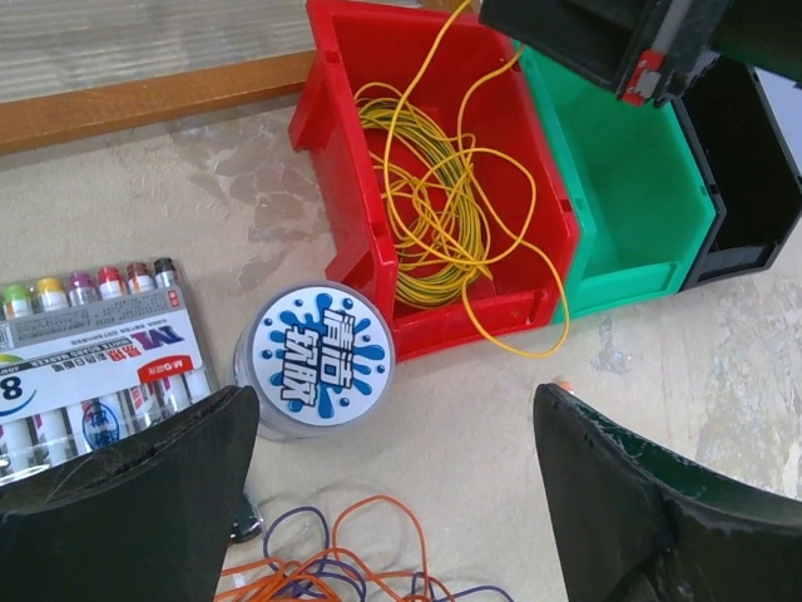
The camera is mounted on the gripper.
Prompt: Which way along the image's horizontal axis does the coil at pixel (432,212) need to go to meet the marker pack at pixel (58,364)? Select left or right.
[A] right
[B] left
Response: [B]

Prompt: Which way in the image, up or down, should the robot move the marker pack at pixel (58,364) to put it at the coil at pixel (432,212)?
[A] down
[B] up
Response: [B]

